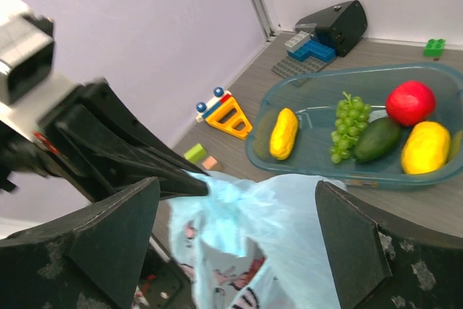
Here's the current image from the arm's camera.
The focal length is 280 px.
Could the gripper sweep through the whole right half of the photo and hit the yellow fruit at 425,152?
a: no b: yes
b
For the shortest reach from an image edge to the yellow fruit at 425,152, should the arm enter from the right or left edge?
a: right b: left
a
